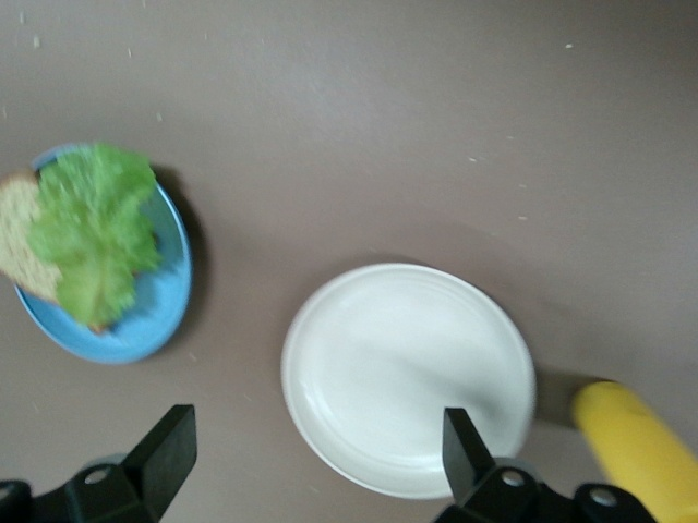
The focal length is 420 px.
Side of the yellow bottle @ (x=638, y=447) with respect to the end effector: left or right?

right

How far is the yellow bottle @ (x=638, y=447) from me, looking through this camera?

25.5 cm

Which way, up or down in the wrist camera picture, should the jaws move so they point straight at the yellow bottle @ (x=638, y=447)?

down

